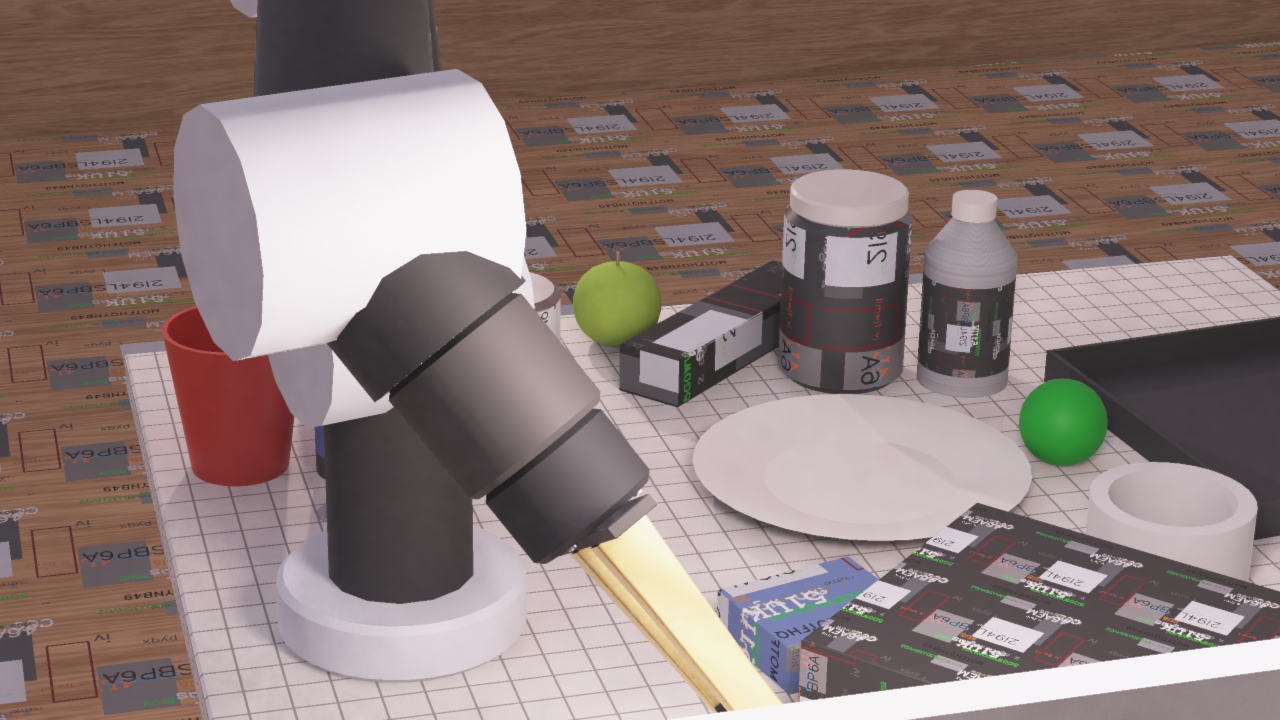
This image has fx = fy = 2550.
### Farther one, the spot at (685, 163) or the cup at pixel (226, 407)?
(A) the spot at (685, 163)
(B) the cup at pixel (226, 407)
A

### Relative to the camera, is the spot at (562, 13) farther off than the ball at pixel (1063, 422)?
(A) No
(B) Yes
B

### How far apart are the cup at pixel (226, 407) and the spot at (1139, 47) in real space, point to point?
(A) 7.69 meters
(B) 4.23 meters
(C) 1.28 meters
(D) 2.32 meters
B

